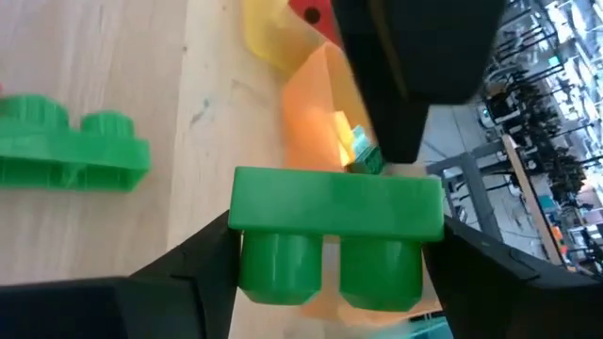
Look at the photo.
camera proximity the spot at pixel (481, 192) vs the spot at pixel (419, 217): The spot at pixel (419, 217).
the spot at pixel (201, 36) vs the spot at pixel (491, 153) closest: The spot at pixel (201, 36).
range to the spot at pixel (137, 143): 0.165 m.
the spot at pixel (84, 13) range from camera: 0.198 m.
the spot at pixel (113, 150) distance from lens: 0.155 m.
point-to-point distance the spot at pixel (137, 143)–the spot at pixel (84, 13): 0.108 m.
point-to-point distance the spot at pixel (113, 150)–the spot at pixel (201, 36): 0.156 m.
